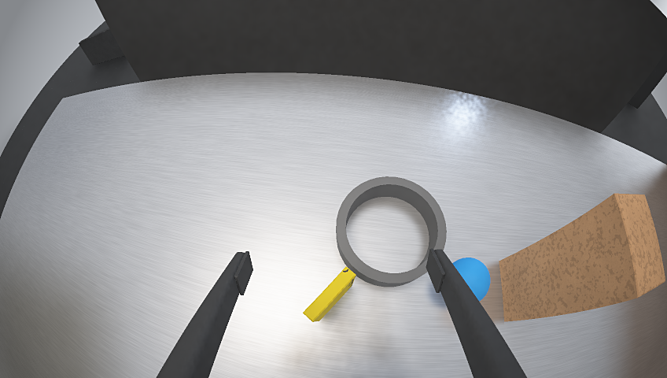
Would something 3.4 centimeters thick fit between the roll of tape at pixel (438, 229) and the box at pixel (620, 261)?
Yes

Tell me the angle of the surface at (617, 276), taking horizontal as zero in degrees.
90

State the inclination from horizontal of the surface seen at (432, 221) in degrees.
90

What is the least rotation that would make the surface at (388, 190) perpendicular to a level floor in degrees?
0

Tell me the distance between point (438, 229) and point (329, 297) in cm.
10.8

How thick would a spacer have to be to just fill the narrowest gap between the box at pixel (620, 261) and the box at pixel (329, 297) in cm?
14.0

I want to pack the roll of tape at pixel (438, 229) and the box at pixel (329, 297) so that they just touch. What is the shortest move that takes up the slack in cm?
0.9

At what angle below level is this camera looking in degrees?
62

